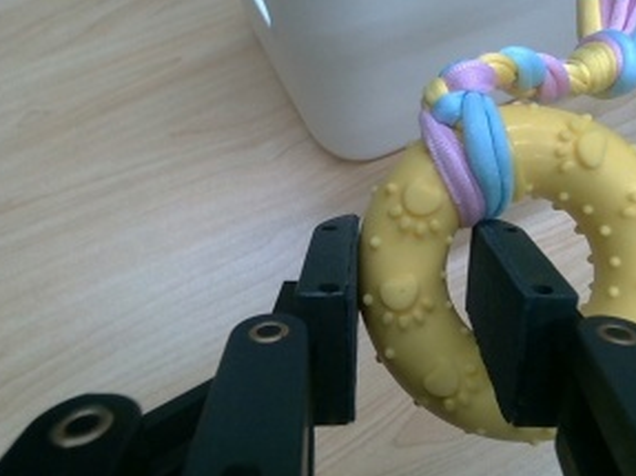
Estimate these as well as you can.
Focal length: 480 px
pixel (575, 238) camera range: 26.3 cm
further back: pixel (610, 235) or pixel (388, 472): pixel (388, 472)
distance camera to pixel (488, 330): 8.0 cm
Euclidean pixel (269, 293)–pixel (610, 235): 21.2 cm
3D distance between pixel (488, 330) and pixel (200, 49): 31.9 cm
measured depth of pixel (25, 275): 29.3 cm
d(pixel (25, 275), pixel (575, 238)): 31.7 cm
